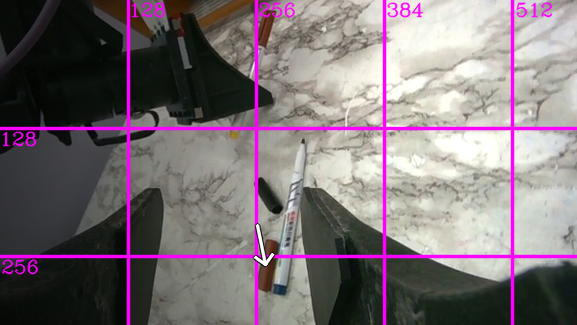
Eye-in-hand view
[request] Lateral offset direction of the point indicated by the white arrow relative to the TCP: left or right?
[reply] right
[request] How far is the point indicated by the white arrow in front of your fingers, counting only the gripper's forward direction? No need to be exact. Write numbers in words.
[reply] sixty-four millimetres
